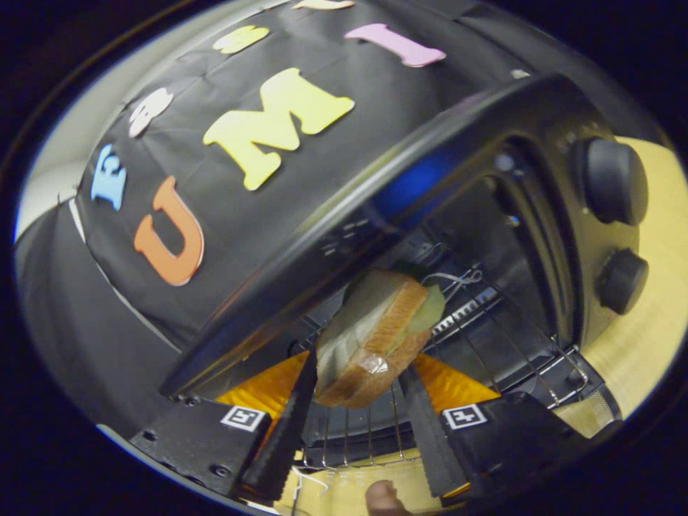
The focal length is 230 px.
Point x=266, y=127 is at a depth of 0.457 m.
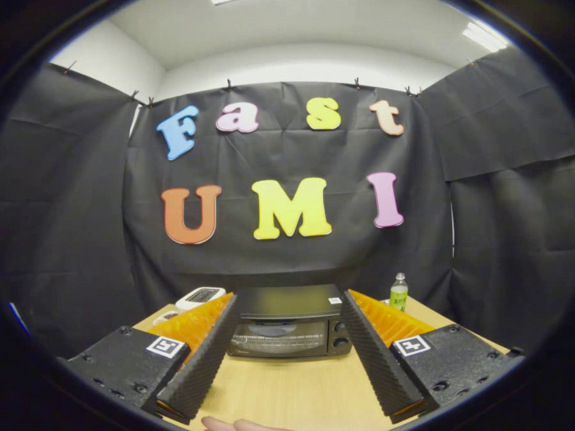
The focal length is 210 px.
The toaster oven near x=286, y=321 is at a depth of 0.410 m.
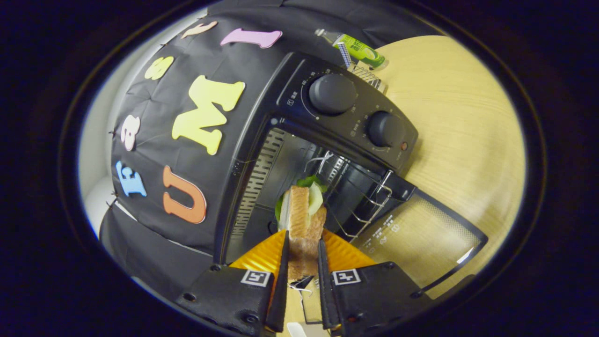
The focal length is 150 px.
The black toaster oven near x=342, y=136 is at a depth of 0.122 m.
